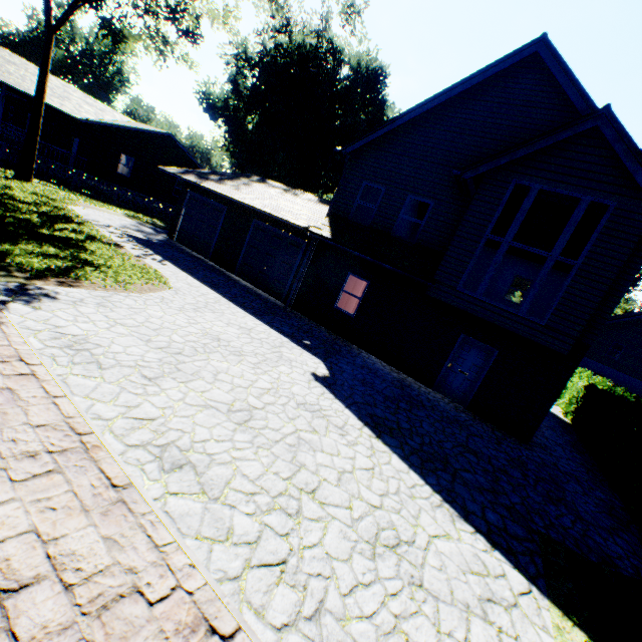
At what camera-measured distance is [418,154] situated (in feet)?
38.8

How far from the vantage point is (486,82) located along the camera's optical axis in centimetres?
1077

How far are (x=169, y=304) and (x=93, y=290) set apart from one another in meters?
1.72

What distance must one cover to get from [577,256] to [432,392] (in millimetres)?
12455

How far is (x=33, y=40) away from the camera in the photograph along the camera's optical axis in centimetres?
7225

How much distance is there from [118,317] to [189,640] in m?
6.09

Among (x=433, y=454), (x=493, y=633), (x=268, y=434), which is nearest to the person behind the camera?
(x=493, y=633)

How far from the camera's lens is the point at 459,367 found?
36.4 feet

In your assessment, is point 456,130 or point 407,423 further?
point 456,130

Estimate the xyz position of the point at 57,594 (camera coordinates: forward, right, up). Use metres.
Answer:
(2.32, -1.90, -1.97)

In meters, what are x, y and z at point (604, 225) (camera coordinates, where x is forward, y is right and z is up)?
(8.30, 7.32, 2.48)

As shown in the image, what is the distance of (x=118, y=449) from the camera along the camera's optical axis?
373 cm

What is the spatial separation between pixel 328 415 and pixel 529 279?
1740 centimetres

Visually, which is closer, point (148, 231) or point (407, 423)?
point (407, 423)

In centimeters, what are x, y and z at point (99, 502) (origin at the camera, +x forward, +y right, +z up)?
(307, -212, -173)

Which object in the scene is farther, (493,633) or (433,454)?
(433,454)

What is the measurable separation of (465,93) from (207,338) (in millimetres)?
11802

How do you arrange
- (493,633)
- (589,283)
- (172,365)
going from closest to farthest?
1. (493,633)
2. (172,365)
3. (589,283)

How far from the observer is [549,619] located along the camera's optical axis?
13.0 feet

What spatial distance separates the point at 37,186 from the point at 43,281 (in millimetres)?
15073

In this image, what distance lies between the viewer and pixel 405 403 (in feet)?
29.7

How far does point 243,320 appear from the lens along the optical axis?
33.2 feet

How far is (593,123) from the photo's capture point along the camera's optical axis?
26.4ft
